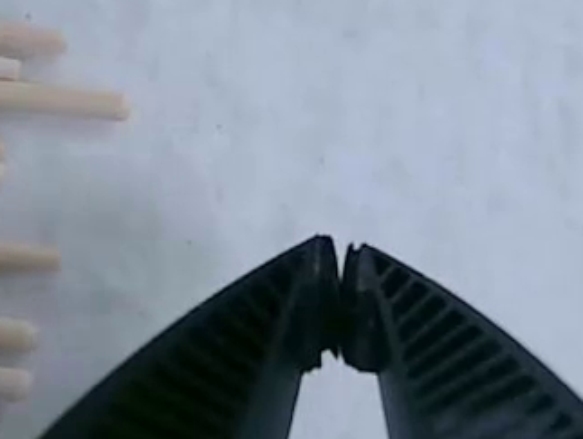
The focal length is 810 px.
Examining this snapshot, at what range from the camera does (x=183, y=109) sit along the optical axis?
6.88 inches

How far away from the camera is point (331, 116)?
0.595ft

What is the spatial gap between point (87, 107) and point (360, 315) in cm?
7.8

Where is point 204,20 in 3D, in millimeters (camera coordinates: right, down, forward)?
(-19, -44, 181)

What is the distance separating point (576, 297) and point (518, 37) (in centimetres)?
6.7

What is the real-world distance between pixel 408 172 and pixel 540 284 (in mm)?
40

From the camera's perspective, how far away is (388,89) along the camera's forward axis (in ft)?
0.612

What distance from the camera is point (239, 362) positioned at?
0.105m

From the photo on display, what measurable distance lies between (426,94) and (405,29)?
0.017 meters

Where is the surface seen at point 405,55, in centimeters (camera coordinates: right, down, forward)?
(2.7, -3.9, 19.0)

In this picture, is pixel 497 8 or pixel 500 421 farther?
pixel 497 8

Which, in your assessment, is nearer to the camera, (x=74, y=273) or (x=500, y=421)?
(x=500, y=421)

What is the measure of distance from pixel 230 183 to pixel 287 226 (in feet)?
0.049

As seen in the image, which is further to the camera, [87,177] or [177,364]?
[87,177]

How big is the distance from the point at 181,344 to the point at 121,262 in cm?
5.9

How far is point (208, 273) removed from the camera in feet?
0.548

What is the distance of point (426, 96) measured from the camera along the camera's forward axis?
18.8 centimetres

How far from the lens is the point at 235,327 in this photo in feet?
0.366

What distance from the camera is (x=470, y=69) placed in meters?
0.193

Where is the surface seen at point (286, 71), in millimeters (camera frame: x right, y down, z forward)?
(-1, -33, 182)

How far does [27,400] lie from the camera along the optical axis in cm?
15.5
